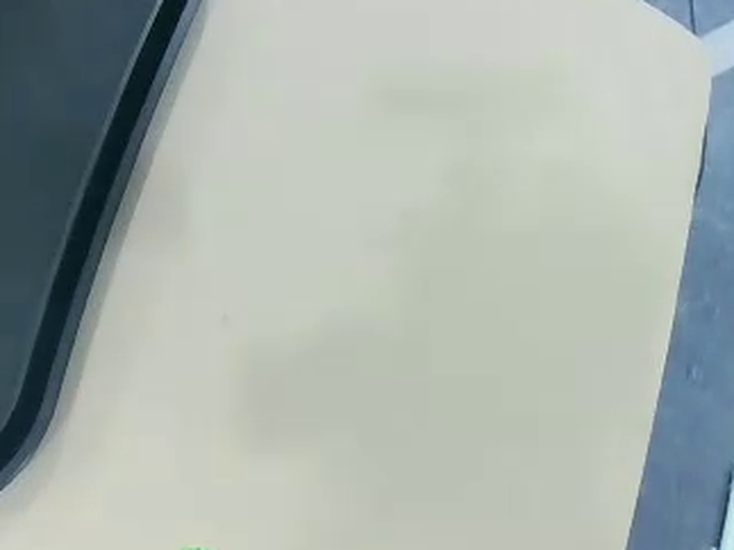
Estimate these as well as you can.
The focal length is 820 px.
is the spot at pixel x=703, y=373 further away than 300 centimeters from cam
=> No.
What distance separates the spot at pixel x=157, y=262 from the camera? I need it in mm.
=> 287 millimeters.
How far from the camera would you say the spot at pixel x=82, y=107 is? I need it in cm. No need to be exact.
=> The spot at pixel x=82, y=107 sits about 28 centimeters away.
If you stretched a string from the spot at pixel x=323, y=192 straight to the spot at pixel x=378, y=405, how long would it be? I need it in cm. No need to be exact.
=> It's about 8 centimeters.
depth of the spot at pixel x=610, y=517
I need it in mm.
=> Around 326 millimeters.
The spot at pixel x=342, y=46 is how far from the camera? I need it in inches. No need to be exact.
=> 13 inches.
